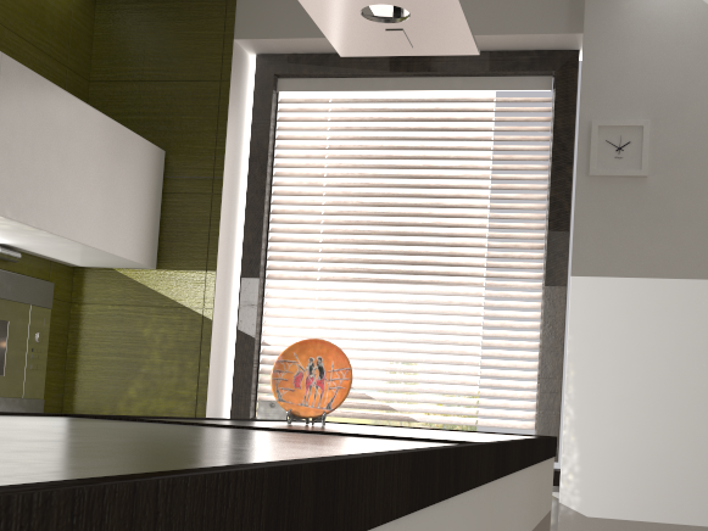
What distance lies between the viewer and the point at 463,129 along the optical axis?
3.92m

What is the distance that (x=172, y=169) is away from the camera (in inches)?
156

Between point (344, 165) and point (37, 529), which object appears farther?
point (344, 165)

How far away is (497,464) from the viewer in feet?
5.01

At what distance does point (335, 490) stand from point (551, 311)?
3.12m

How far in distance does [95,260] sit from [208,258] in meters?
0.39

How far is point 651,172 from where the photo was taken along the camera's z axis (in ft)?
11.3

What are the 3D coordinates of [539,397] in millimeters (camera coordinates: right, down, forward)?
(637, 454, 3680)

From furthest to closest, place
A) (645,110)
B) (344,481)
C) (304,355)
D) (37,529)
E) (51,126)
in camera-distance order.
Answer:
(645,110), (51,126), (304,355), (344,481), (37,529)

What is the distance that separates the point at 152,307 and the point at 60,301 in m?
0.33

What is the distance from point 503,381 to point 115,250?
140 cm

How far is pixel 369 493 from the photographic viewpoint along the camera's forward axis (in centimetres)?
76

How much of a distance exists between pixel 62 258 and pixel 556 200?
1.73m

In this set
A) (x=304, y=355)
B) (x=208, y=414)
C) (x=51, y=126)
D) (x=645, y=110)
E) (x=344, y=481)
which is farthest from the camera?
(x=208, y=414)

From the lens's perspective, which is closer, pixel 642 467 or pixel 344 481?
pixel 344 481

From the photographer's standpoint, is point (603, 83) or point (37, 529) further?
point (603, 83)

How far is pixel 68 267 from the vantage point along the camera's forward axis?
3968mm

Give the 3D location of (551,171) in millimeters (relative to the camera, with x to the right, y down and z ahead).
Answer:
(689, -328, 3785)

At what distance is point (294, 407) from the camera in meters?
2.35

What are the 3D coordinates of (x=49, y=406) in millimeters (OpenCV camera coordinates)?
(-1084, 502, 3846)

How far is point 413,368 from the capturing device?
12.6 feet

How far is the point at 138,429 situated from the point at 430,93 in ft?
48.1

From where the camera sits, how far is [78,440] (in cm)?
81
